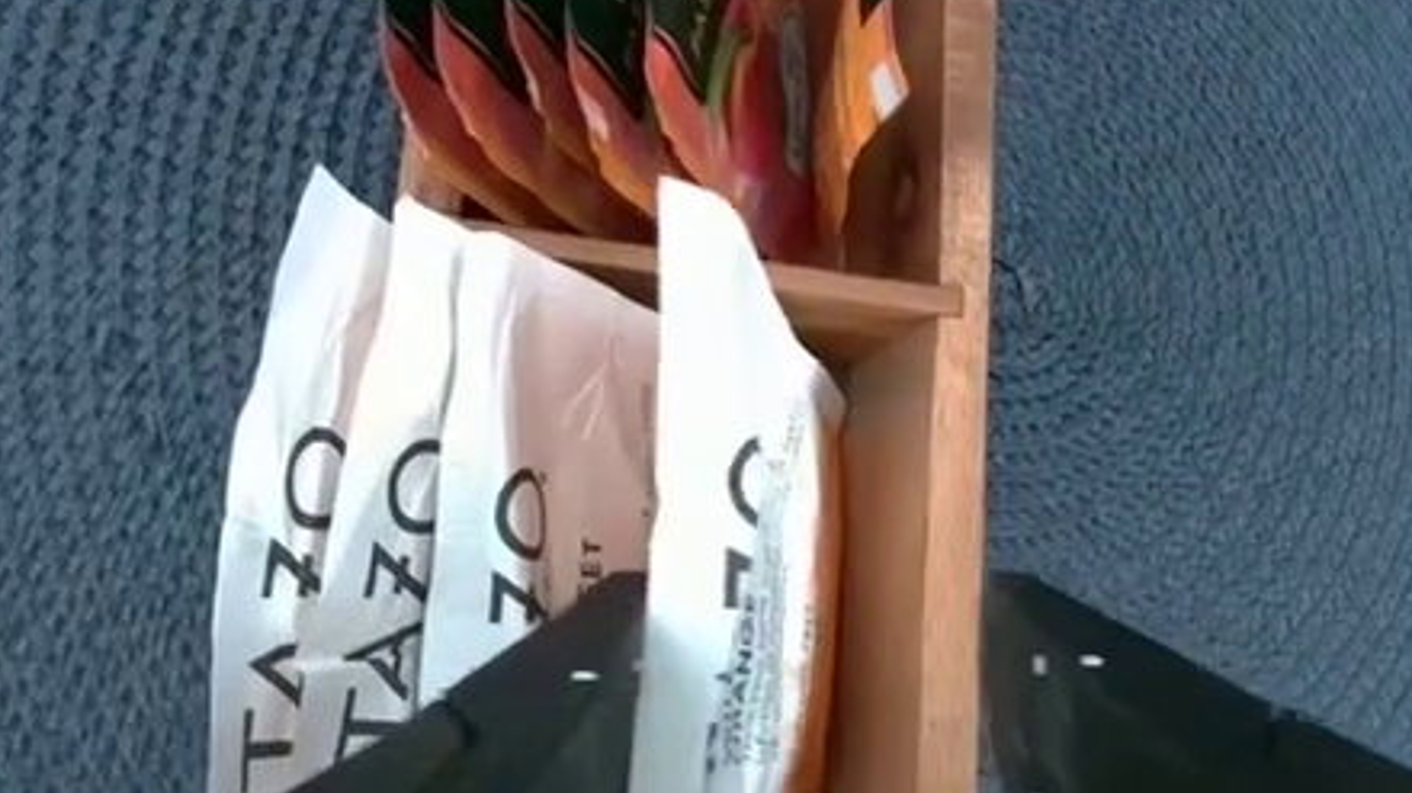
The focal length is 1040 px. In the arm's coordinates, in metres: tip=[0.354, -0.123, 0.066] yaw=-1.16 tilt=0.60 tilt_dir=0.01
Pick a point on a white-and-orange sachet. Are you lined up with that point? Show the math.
White-and-orange sachet: at (726, 624)
Where the gripper would land if it went straight down: (785, 618)
Gap right in the image ~ -0.009 m
Gap up in the image ~ 0.000 m
Image right, in the arm's axes = (cos(yaw), sin(yaw)) = (cos(-1.16), sin(-1.16)) = (0.399, -0.917)
Image up, in the arm's axes = (-sin(yaw), cos(yaw)) = (0.917, 0.399)
Move = gap right * image right + gap up * image up = -0.009 * (0.399, -0.917) + 0.000 * (0.917, 0.399) = (-0.004, 0.008) m
Target = tip + move = (0.354, -0.123) + (-0.004, 0.008) = (0.350, -0.115) m
Distance to move = sqrt((-0.004)**2 + 0.008**2) = 0.009 m
Lined up (within 0.02 m)? 0.009 < 0.02, so yes
